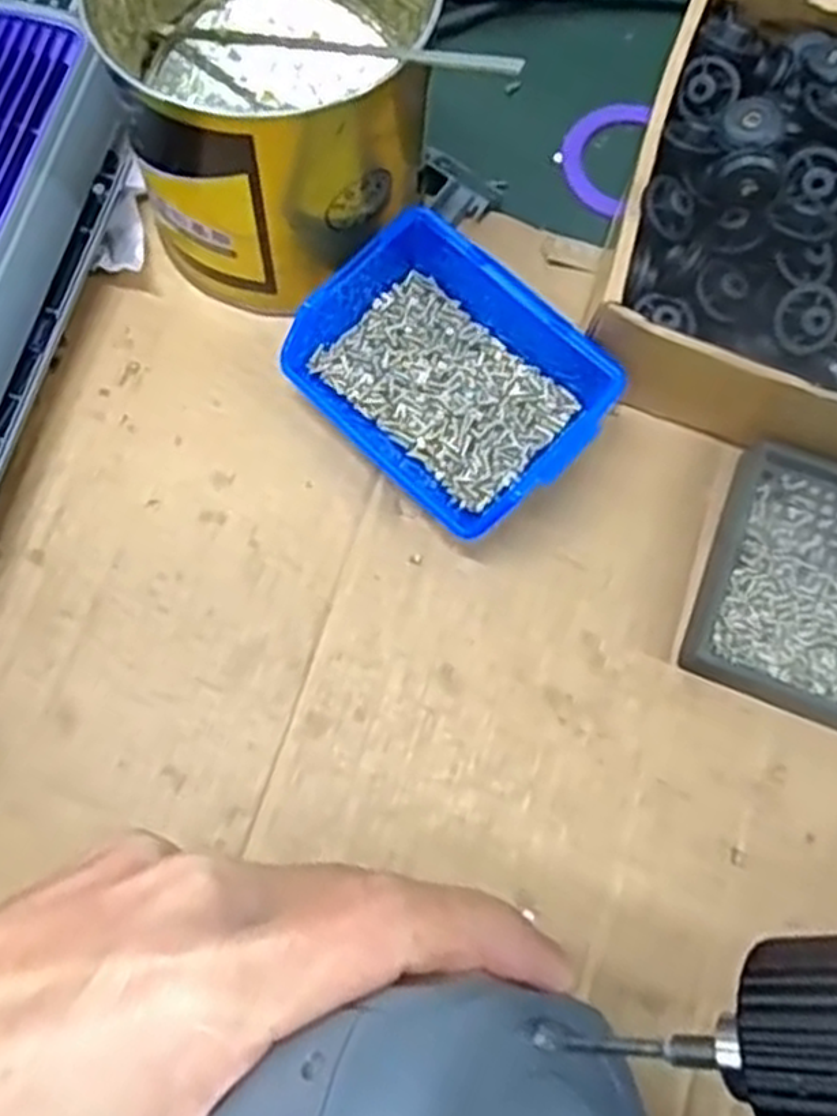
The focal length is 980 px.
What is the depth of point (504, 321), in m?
0.359
